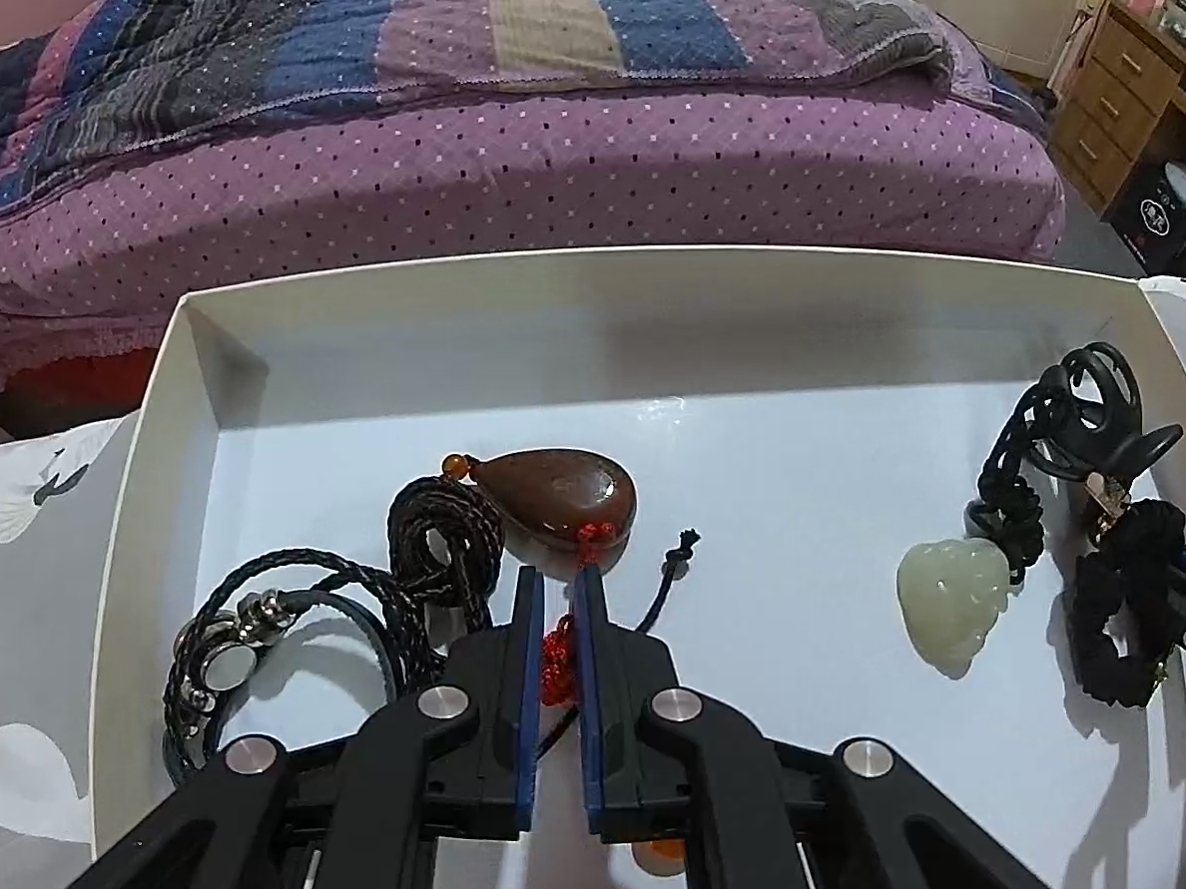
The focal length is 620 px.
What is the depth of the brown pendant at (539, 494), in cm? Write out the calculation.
True size ≈ 2.1 cm
Endpoints: (539, 449), (539, 538)
Size in the image = 538 − 449 = 89 px
Distance = focal length × true size ÷ size in the image = 620 × 2.1 ÷ 89 = 14.6 cm
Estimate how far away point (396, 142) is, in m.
0.675
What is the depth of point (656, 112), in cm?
68.4
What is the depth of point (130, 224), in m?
0.658
